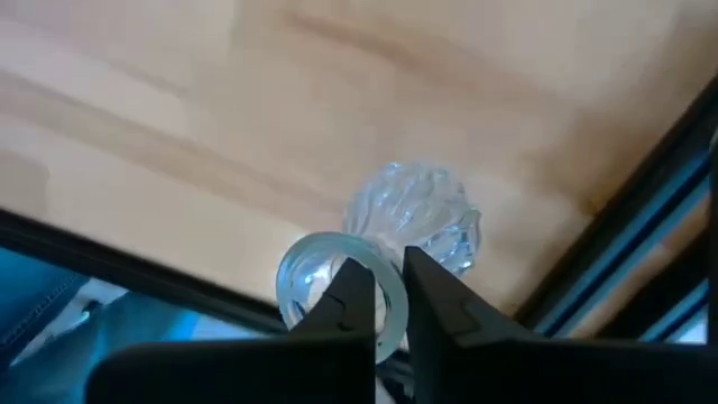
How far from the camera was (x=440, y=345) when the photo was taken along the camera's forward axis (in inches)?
2.67

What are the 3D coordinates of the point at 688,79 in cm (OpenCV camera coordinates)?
(14.7, -5.3, 16.0)

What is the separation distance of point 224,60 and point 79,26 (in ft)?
0.23

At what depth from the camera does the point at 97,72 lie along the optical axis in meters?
0.18

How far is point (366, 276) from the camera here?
8.1cm

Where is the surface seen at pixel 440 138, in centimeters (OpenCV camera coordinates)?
(4.1, -3.0, 18.1)

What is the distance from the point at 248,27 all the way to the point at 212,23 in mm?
17

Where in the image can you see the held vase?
(413, 216)

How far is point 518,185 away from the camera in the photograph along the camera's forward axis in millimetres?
189

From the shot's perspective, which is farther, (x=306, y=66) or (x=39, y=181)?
(x=39, y=181)

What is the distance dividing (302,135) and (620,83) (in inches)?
5.91

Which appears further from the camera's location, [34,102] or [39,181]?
[39,181]

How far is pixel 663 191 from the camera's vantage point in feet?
0.55

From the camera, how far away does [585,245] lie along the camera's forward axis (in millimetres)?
195

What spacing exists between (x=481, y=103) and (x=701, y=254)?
145 millimetres

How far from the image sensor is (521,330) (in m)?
0.06

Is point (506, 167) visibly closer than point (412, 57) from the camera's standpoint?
No

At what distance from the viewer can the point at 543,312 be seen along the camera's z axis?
0.21 metres
